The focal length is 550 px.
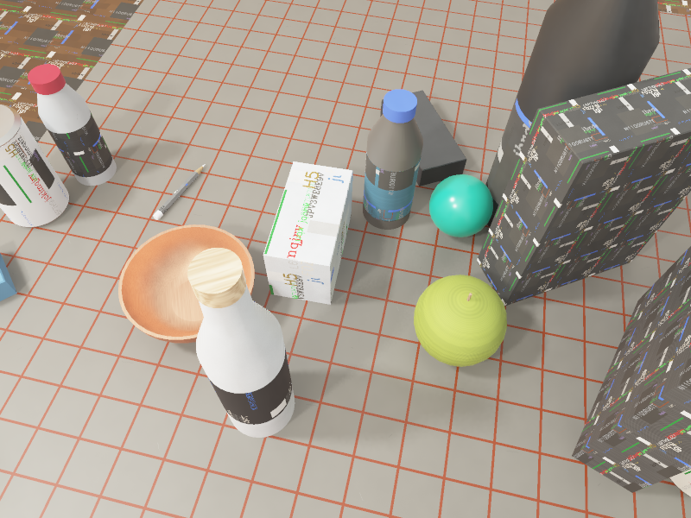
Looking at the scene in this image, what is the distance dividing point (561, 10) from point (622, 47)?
54mm

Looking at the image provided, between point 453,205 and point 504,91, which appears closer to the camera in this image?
point 453,205

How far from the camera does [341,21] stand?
2.670 feet

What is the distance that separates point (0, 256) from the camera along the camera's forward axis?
0.57m

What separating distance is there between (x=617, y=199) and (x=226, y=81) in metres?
0.52

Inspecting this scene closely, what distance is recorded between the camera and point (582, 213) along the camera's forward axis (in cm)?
44.4

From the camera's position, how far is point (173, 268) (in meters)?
0.56

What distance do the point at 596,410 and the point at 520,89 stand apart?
0.29 metres

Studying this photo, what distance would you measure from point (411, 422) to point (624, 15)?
0.36 m

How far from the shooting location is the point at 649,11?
0.39 m

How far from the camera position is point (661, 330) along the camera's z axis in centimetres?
42.4

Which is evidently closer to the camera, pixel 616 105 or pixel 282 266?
pixel 616 105

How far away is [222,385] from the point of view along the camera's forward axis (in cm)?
37.6

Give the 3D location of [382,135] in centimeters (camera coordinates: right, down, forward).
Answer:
(3.4, -11.5, 50.6)

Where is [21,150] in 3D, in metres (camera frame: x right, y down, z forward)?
(-0.312, -0.104, 0.525)

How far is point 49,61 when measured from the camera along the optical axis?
2.06 meters

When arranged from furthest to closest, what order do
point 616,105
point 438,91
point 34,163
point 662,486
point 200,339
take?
1. point 438,91
2. point 34,163
3. point 662,486
4. point 616,105
5. point 200,339
